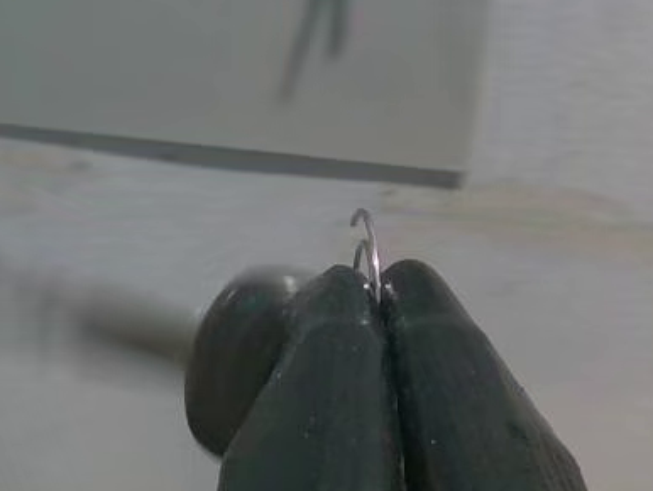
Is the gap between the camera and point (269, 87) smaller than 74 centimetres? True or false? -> true
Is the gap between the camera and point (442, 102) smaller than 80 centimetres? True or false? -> true
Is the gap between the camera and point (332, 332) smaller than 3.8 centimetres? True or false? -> false
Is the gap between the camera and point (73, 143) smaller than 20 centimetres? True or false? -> false
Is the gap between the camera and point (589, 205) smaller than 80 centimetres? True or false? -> true
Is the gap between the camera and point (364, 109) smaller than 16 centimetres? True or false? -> false
